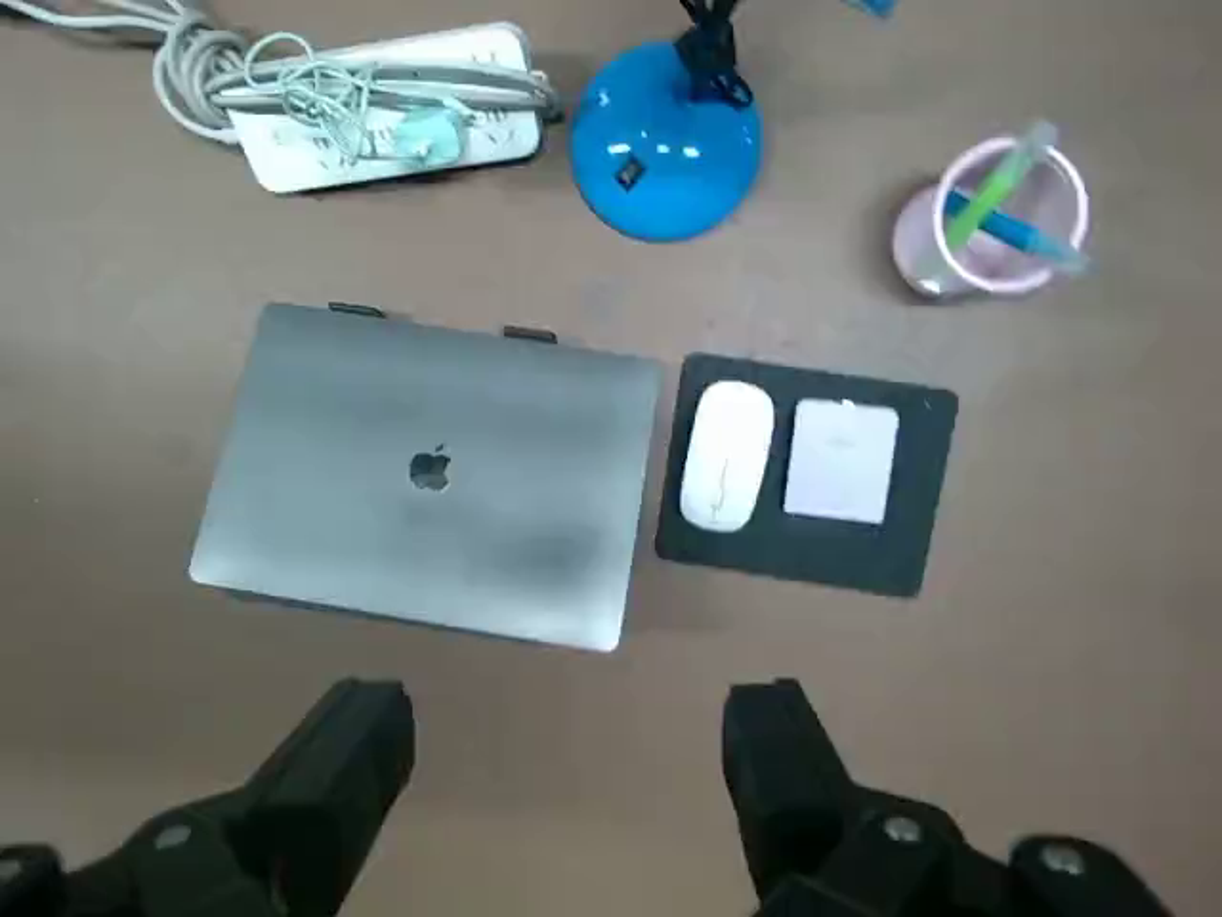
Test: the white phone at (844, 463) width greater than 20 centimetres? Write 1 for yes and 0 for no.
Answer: 0
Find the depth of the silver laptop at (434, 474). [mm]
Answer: Its depth is about 527 millimetres.
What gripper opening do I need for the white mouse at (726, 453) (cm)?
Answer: Somewhere near 5.7 centimetres.
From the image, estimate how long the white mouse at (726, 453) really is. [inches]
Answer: Estimated 4.5 inches.
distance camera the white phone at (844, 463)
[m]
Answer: Estimated at 0.558 metres.
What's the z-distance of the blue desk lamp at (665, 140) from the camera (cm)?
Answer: 53.0 centimetres or so.
